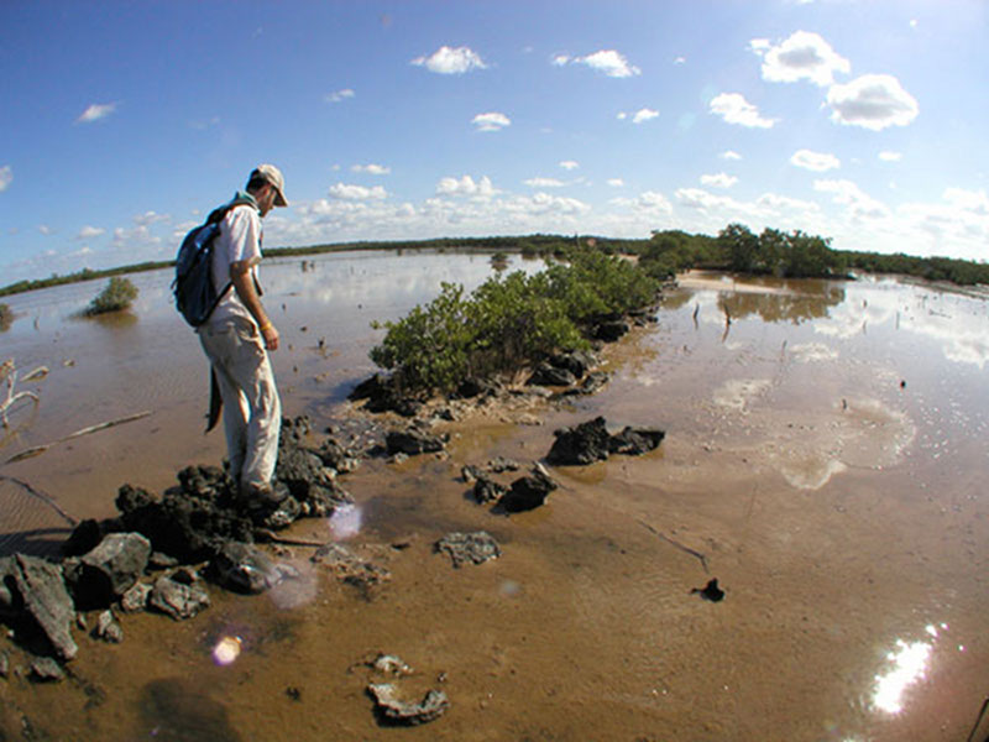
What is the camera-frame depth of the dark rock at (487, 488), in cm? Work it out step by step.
Opposite edges: (471, 490), (508, 490)
Physical span across the line of sight ≈ 37.0 cm
Span in pixels = 508 - 471 = 37 px
Focal length ≈ 570 px
Distance from the camera = focal length · physical span / span in pixels = 570 · 37.0 / 37 = 570.0 cm
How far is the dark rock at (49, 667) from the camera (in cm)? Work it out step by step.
Opposite edges: (29, 670), (63, 670)
Physical span across the line of sight ≈ 18.8 cm
Span in pixels = 63 - 29 = 34 px
Distance from the camera = focal length · physical span / span in pixels = 570 · 18.8 / 34 = 315.2 cm
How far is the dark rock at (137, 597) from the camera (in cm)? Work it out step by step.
Opposite edges: (121, 597), (148, 597)
Physical span across the line of sight ≈ 18.3 cm
Span in pixels = 148 - 121 = 27 px
Distance from the camera = focal length · physical span / span in pixels = 570 · 18.3 / 27 = 386.3 cm
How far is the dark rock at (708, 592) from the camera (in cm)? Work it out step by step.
Opposite edges: (691, 593), (718, 579)
Physical span across the line of sight ≈ 22.2 cm
Span in pixels = √((718 - 691)² + (593 - 579)²) = 30 px
Distance from the camera = focal length · physical span / span in pixels = 570 · 22.2 / 30 = 421.8 cm
